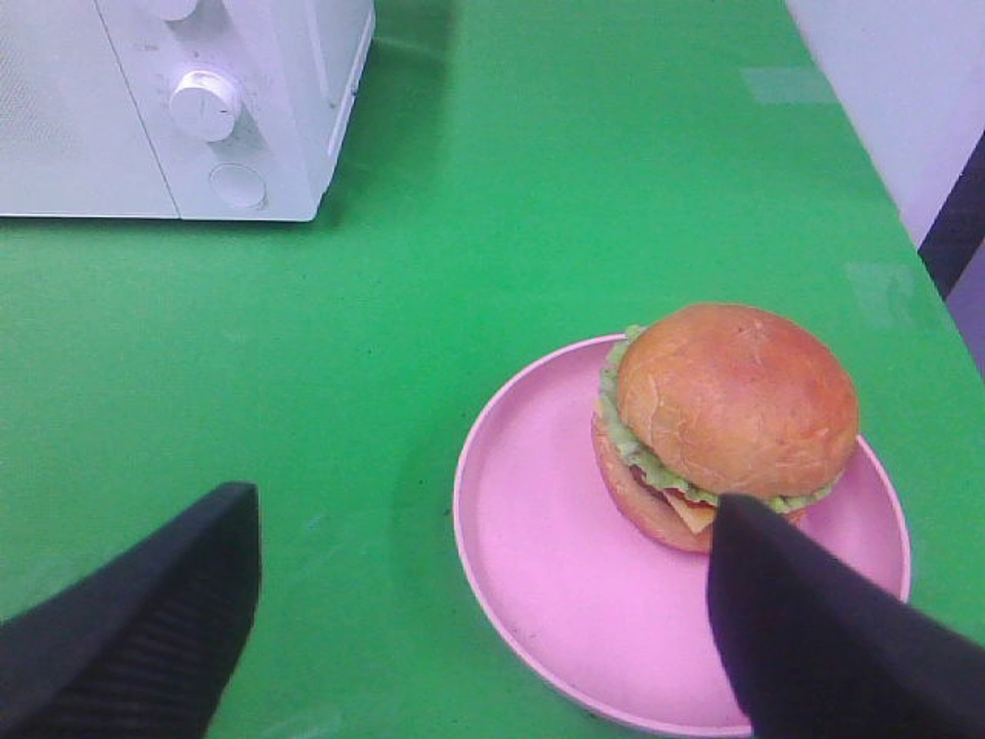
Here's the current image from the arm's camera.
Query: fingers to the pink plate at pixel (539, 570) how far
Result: About 26.0cm
